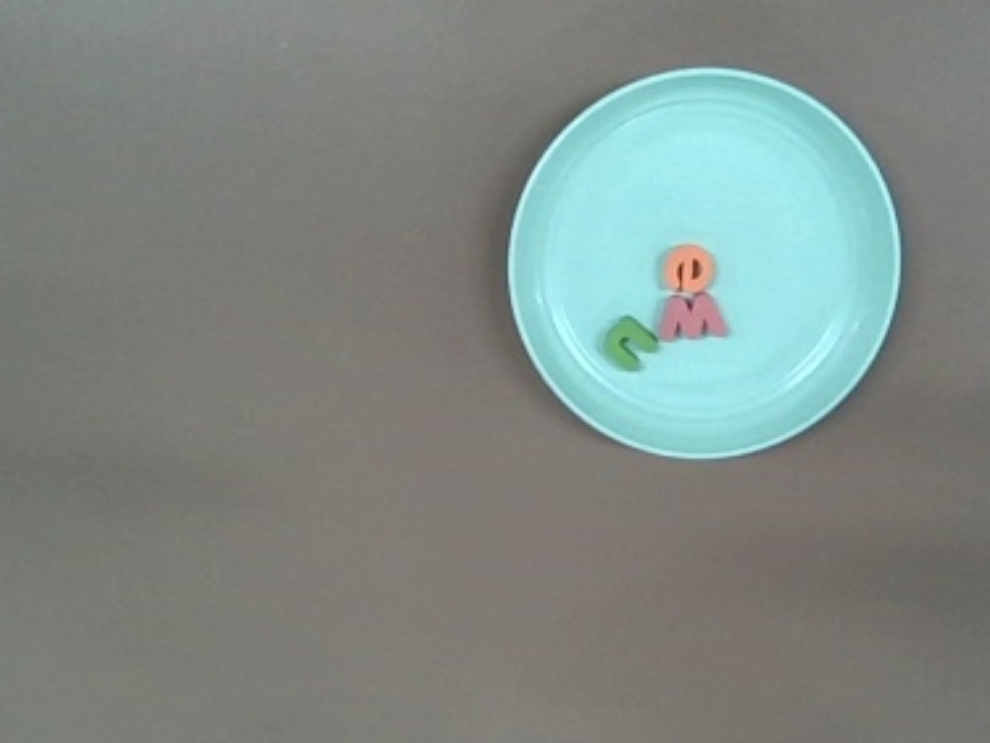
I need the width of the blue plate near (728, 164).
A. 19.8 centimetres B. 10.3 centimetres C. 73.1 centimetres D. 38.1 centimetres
A
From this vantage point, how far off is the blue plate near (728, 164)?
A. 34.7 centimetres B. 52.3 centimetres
B
